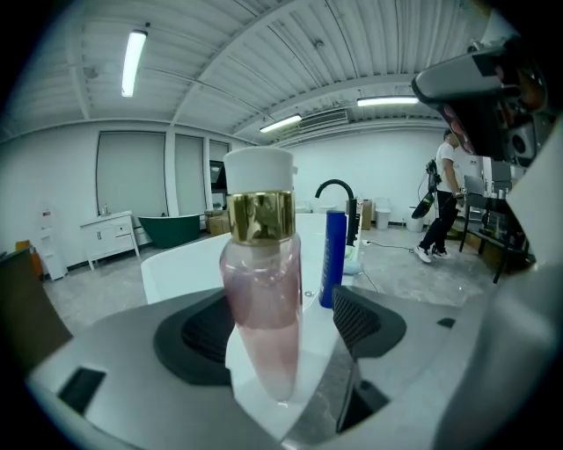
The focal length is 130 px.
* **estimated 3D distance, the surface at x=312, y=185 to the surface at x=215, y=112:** 10.7 feet
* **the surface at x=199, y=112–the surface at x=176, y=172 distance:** 4.8 feet
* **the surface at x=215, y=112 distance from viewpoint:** 7.4 feet
